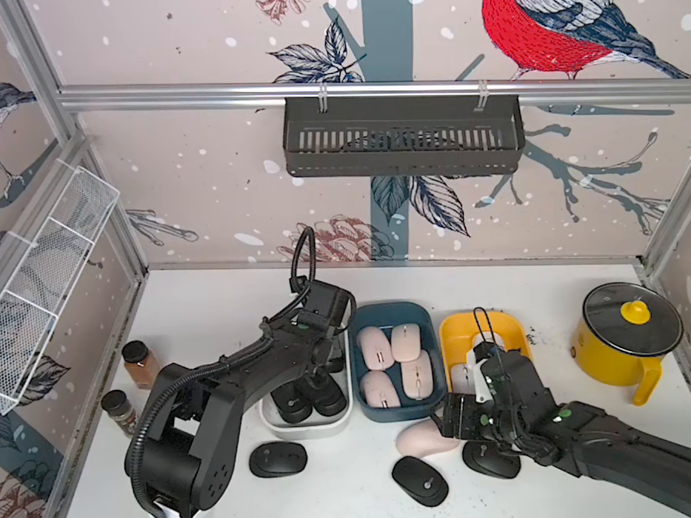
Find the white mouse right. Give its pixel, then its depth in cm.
(461, 374), 101.4 cm
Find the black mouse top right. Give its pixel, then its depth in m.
(483, 454), 0.904 m
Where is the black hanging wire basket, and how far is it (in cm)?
(376, 136), 107.0 cm
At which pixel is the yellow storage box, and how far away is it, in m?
(511, 331), 1.042 m
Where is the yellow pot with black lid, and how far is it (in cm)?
(625, 334), 95.5 cm
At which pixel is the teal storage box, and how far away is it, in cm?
(397, 352), 104.2 cm
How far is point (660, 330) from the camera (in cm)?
100.5
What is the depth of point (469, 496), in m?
0.89
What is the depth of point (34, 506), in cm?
90.5
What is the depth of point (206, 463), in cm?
52.2
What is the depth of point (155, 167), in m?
1.09
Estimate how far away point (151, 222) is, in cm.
118.7
